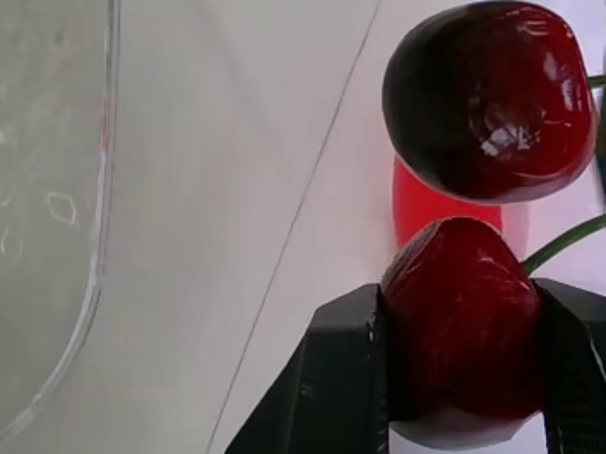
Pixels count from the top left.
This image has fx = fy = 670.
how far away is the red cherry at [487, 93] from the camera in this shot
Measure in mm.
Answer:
92mm
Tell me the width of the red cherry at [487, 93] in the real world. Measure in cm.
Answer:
3.0cm
